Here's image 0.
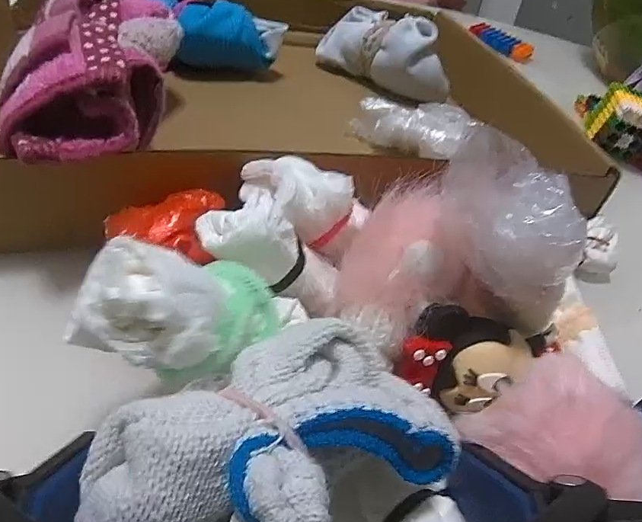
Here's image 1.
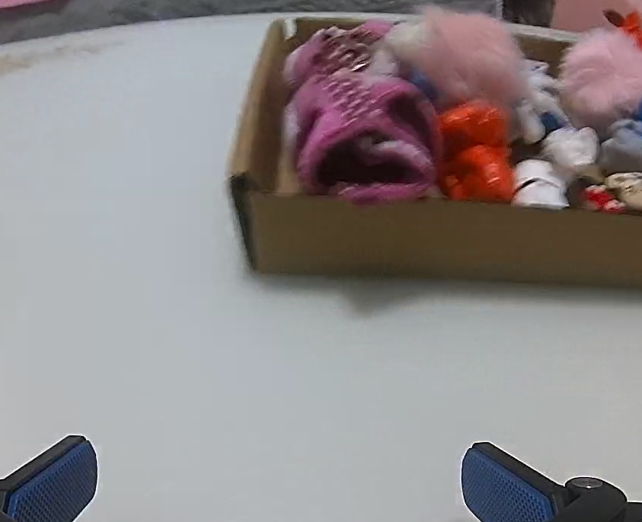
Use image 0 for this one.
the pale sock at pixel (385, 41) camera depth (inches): 13.7
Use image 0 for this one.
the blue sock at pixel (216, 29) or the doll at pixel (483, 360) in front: doll
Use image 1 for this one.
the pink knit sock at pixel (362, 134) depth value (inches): 8.7
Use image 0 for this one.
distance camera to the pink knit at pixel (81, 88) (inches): 7.0
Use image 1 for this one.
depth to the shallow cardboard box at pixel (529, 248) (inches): 9.4
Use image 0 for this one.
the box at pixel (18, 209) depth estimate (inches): 7.5
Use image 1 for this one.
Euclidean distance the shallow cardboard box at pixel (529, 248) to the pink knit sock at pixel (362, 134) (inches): 3.5
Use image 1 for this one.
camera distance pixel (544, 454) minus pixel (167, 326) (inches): -1.9
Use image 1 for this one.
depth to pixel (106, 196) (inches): 12.4
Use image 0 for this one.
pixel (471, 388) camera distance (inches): 6.6
